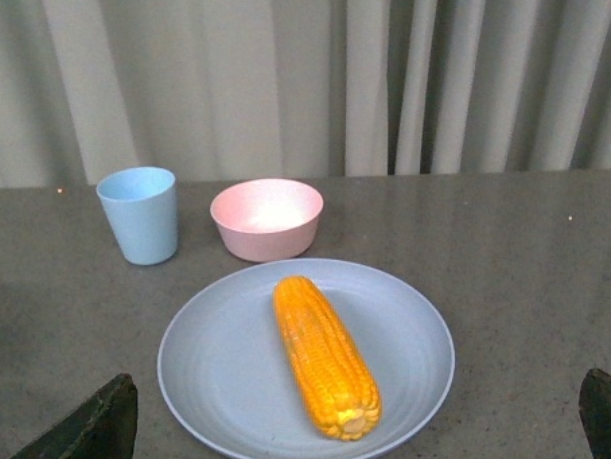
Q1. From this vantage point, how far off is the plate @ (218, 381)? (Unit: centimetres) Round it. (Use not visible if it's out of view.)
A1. approximately 40 cm

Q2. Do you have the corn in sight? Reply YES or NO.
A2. YES

